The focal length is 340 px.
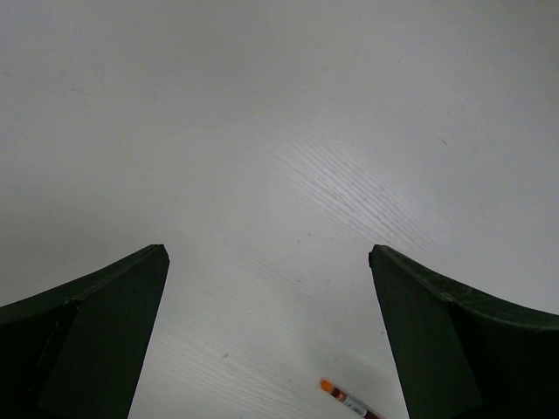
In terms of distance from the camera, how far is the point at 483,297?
8.8 cm

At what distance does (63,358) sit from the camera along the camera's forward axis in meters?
0.079

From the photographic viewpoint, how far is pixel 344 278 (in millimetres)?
346

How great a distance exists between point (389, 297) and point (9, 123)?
31.1cm

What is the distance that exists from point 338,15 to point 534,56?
0.798ft

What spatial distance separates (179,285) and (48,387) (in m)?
0.239

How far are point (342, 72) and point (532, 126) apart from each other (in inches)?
9.51

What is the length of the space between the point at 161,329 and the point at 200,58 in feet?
0.804

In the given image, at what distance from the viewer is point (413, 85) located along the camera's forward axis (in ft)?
1.157

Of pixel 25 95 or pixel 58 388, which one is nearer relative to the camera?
pixel 58 388

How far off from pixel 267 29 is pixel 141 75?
12.1 centimetres

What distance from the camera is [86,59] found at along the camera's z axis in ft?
0.917

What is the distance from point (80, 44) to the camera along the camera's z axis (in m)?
0.278

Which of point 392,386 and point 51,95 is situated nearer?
point 51,95

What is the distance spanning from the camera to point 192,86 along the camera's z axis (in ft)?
0.986

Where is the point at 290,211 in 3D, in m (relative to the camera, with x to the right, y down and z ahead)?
(0.008, -0.003, 0.329)

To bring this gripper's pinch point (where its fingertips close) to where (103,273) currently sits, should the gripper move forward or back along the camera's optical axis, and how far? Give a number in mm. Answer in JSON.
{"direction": "back", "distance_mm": 43}

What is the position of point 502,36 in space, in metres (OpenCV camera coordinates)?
(0.246, -0.199, 0.377)

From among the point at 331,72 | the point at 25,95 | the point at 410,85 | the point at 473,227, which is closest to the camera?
the point at 25,95

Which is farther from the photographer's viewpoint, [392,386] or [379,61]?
[392,386]

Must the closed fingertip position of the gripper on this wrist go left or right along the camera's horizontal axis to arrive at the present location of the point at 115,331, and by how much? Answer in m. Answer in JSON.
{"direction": "left", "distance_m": 0.045}

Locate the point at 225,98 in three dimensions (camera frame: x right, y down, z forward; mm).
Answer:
(-51, -105, 308)

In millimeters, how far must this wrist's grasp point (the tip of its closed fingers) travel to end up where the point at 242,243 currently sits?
173

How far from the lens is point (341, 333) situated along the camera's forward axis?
349 millimetres

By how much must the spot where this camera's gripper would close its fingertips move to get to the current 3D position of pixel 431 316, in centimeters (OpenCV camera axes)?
(4.7, 1.2, -5.7)

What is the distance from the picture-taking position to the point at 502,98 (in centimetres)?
38.0

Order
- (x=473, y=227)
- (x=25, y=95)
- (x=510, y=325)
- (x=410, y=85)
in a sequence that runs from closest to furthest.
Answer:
(x=510, y=325), (x=25, y=95), (x=410, y=85), (x=473, y=227)
